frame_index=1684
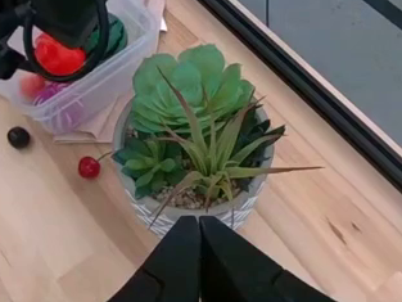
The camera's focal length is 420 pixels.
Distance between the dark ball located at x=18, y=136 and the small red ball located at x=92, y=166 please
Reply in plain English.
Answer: The estimated distance from the small red ball located at x=92, y=166 to the dark ball located at x=18, y=136 is 9.4 cm.
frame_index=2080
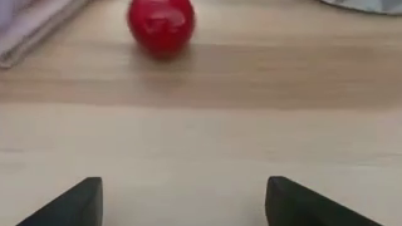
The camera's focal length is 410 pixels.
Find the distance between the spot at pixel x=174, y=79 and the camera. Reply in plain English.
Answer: The spot at pixel x=174, y=79 has a depth from the camera of 13.6 cm.
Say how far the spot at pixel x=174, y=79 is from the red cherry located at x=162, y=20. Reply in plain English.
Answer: Straight-line distance, the spot at pixel x=174, y=79 to the red cherry located at x=162, y=20: 1.9 cm.
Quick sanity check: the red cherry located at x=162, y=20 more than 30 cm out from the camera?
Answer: No.
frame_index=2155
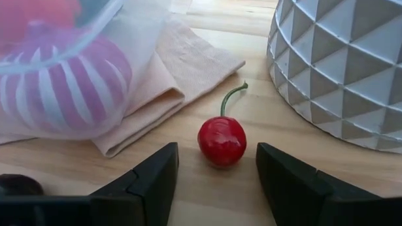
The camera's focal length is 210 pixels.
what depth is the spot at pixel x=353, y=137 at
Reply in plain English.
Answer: Along the camera's viewing axis, the spot at pixel x=353, y=137 is 10.9 cm out.
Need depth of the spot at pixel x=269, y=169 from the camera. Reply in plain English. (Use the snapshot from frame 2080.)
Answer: The camera sees the spot at pixel x=269, y=169 at a depth of 12.1 cm.
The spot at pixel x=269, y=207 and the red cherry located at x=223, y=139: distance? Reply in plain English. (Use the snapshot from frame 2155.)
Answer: As the crow flies, the spot at pixel x=269, y=207 to the red cherry located at x=223, y=139 is 3.6 cm.
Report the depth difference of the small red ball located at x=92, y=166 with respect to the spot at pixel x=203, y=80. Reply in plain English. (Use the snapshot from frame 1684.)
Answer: The distance from the camera to the small red ball located at x=92, y=166 minus the distance to the spot at pixel x=203, y=80 comes out to 11.1 cm.
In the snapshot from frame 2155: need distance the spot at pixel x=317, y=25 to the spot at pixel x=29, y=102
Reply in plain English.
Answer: The actual distance between the spot at pixel x=317, y=25 and the spot at pixel x=29, y=102 is close to 12.5 cm.
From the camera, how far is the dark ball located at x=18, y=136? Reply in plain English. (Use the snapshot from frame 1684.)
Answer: The dark ball located at x=18, y=136 appears at a camera distance of 45.3 cm.
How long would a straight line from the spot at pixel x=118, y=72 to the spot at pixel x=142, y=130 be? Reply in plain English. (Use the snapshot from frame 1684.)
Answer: The spot at pixel x=118, y=72 and the spot at pixel x=142, y=130 are 14.5 cm apart.
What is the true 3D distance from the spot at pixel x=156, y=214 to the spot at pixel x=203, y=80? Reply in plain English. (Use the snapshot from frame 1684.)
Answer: The distance from the spot at pixel x=156, y=214 to the spot at pixel x=203, y=80 is 10.9 cm.
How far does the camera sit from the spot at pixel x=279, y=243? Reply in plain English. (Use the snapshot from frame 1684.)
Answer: From where the picture was taken, the spot at pixel x=279, y=243 is about 42.8 cm away.
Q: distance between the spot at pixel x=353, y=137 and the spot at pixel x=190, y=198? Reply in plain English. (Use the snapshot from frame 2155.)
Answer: Straight-line distance, the spot at pixel x=353, y=137 to the spot at pixel x=190, y=198: 8.8 cm.
